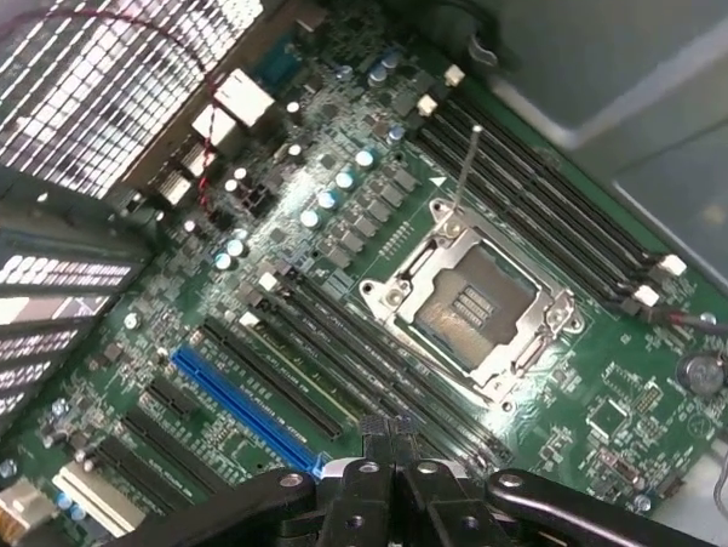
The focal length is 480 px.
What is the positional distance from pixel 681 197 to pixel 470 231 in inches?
3.77

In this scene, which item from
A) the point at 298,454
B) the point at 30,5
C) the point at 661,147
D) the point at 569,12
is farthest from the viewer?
the point at 298,454

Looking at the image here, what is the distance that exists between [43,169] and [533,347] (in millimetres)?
229

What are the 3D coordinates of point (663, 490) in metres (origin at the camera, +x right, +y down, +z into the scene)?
(0.156, 0.113, 0.245)

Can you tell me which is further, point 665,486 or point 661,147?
point 665,486

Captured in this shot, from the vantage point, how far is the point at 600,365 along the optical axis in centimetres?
24.9

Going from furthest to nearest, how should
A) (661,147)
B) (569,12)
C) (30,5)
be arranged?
1. (661,147)
2. (569,12)
3. (30,5)

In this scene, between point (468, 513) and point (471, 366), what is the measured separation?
0.536 ft

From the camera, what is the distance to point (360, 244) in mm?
243

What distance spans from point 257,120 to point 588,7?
14.3 centimetres

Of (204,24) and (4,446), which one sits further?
(4,446)

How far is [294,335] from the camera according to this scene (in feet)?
0.81

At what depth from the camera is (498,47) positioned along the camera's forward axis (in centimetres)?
22.8

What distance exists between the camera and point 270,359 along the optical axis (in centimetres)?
24.7

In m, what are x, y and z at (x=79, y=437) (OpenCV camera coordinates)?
(-0.148, 0.085, 0.243)

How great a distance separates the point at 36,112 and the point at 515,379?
0.23 meters

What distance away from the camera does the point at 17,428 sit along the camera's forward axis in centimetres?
24.5

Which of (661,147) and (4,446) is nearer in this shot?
(661,147)

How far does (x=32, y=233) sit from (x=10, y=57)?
5.6 centimetres

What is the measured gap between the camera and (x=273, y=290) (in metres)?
0.23

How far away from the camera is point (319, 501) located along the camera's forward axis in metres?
0.10

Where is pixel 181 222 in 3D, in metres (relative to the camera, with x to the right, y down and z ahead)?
(-0.096, -0.027, 0.250)

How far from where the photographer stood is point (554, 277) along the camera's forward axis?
9.85 inches
